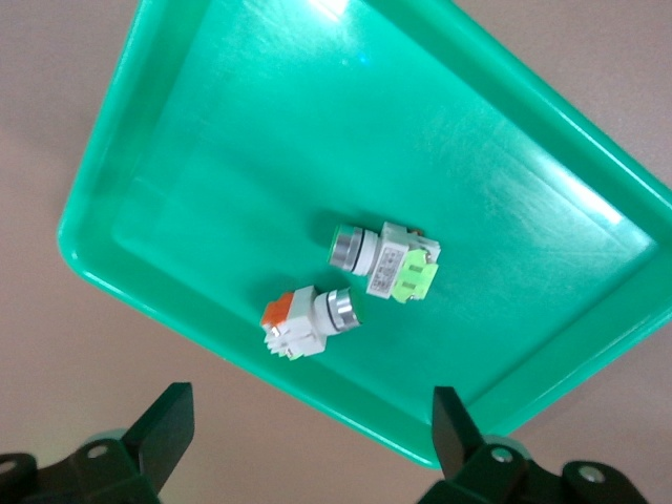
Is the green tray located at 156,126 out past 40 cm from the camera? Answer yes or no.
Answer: no
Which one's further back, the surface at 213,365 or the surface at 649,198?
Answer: The surface at 213,365 is further.
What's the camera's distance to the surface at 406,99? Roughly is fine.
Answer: Approximately 22 cm.
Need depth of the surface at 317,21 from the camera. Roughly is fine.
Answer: Roughly 21 cm.
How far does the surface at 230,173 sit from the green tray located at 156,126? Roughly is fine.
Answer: About 5 cm apart.
